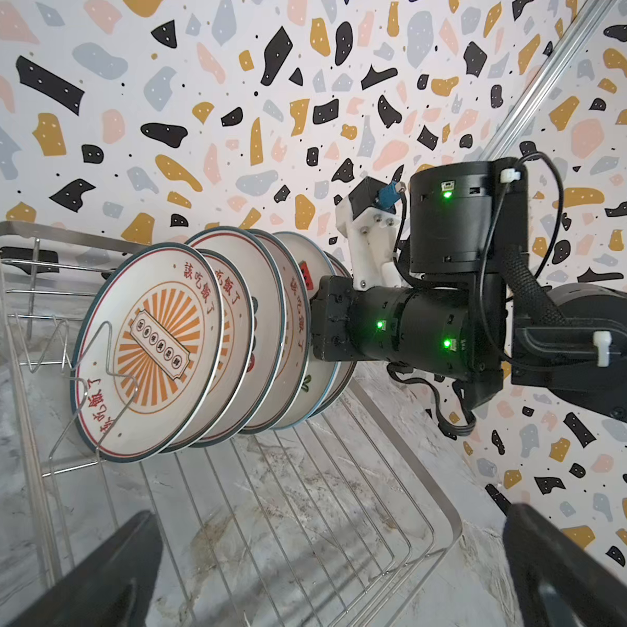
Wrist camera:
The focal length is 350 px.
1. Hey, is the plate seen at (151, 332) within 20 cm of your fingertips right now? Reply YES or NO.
NO
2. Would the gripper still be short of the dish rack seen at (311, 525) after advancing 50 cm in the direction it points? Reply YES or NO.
NO
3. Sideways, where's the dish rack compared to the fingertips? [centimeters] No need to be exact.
2 cm to the left
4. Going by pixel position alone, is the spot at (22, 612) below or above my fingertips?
below
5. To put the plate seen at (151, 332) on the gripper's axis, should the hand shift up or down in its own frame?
down
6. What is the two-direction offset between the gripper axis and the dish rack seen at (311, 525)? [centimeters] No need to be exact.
2 cm to the left / 26 cm down
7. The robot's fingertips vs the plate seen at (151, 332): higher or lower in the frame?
lower
